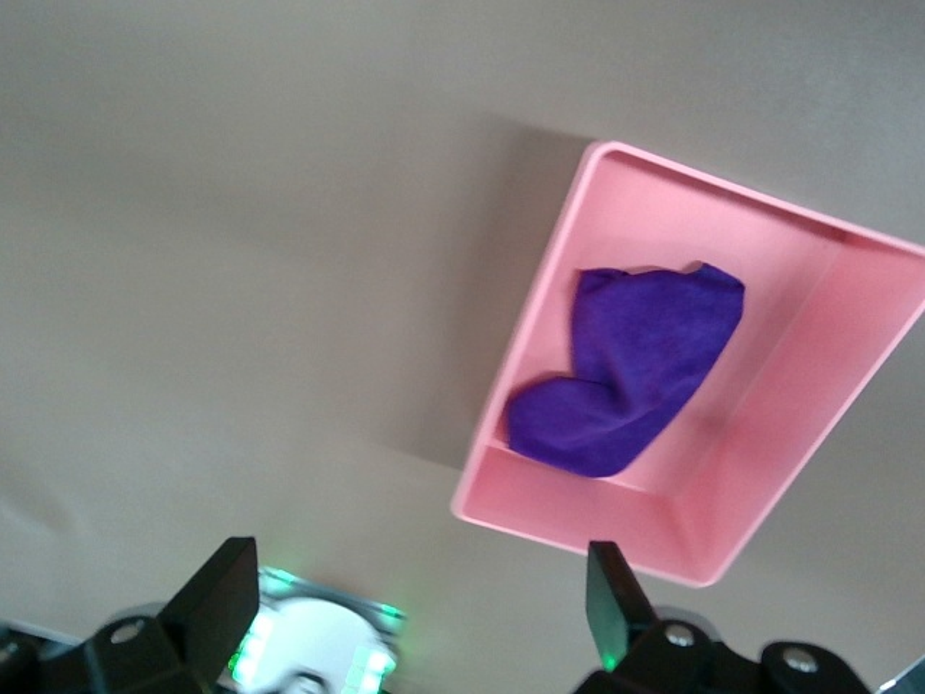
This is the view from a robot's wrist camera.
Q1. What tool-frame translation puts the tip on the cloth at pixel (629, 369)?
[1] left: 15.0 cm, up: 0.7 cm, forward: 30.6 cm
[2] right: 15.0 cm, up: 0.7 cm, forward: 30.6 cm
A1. [2]

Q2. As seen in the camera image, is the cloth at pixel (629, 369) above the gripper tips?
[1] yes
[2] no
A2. [1]

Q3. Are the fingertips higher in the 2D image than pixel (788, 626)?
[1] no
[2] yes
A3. [2]

